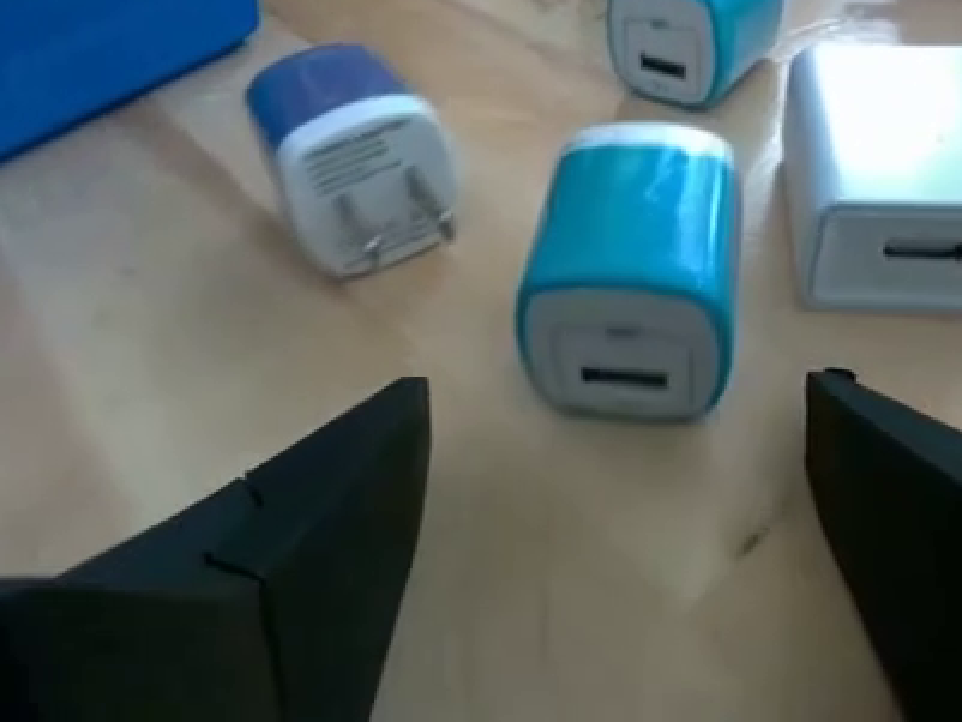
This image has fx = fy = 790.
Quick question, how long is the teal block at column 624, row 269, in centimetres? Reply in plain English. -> The estimated length of the teal block at column 624, row 269 is 4.3 centimeters.
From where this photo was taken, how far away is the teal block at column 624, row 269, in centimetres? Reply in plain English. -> Measured from the camera, the teal block at column 624, row 269 is 9.8 centimeters away.
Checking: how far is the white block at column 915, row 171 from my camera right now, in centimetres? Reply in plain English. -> The depth of the white block at column 915, row 171 is 11.7 centimeters.
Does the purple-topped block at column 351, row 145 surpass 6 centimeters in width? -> No.
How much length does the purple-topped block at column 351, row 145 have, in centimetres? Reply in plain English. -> The estimated length of the purple-topped block at column 351, row 145 is 4.3 centimeters.
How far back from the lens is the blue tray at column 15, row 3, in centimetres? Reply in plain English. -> The depth of the blue tray at column 15, row 3 is 16.6 centimeters.
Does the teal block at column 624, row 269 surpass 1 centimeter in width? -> Yes.
